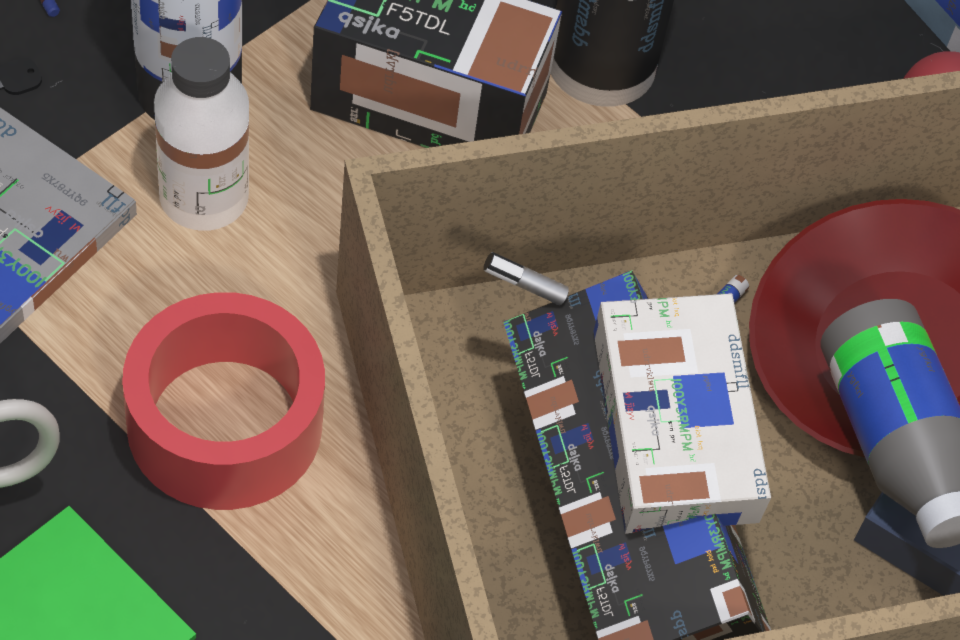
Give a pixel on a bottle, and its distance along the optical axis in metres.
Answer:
[202,137], 1.133 metres

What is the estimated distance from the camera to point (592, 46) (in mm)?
1235

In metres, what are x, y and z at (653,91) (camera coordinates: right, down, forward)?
(0.103, -0.135, 1.286)

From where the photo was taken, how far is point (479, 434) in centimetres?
114.5

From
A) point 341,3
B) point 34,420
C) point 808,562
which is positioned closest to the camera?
point 34,420

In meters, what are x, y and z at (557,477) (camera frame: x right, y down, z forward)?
(0.038, 0.077, 1.058)

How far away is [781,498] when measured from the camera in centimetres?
114.1

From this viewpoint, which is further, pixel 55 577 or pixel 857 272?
pixel 857 272

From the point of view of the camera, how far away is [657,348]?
1.046 metres

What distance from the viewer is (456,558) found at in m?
0.974

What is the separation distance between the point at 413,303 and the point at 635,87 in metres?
0.198

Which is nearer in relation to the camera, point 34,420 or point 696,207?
point 34,420

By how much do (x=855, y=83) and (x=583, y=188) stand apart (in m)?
0.245

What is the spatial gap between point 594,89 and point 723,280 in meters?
0.141

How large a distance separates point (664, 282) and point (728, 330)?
159 mm

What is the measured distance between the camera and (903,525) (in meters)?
1.106

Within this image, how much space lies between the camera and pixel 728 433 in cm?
102.7

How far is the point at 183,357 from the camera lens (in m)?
1.139
